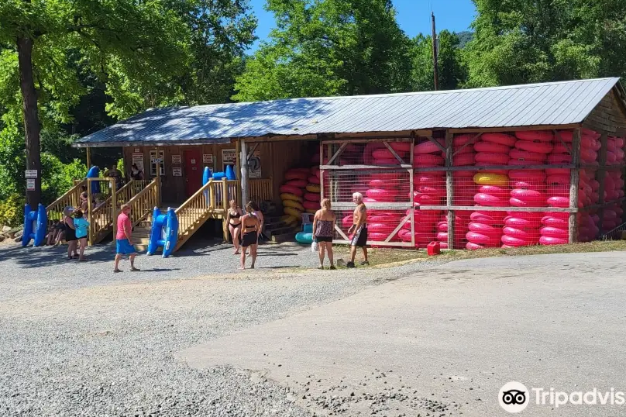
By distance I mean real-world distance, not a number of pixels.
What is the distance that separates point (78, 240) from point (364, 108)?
30.7 feet

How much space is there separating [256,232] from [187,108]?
12.5 m

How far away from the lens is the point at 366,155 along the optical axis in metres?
18.1

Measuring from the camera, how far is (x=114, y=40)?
22.2 metres

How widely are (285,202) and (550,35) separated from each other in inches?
914

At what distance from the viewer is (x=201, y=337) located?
817 centimetres

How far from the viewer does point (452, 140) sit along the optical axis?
16.5 m

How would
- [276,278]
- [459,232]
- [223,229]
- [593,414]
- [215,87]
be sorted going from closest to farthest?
[593,414] → [276,278] → [459,232] → [223,229] → [215,87]

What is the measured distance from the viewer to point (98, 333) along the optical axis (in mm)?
8746

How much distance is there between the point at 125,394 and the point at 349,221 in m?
12.5

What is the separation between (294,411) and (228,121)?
17.1 metres

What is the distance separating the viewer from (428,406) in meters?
5.44

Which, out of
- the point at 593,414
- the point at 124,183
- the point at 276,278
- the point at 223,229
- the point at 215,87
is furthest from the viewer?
the point at 215,87

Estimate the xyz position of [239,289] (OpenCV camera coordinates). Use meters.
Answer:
(-1.33, 1.47, 11.83)

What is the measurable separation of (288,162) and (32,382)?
1599 centimetres

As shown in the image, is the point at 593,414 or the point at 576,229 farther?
the point at 576,229

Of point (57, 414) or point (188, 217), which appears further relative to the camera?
point (188, 217)

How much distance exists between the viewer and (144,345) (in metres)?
7.93

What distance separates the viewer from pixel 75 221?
1666 cm

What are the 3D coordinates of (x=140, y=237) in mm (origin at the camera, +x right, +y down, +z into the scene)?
(-5122, 862, 19415)

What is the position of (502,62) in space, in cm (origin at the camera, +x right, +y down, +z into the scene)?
(1046, -806, 3559)

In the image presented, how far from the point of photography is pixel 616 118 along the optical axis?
1848 cm
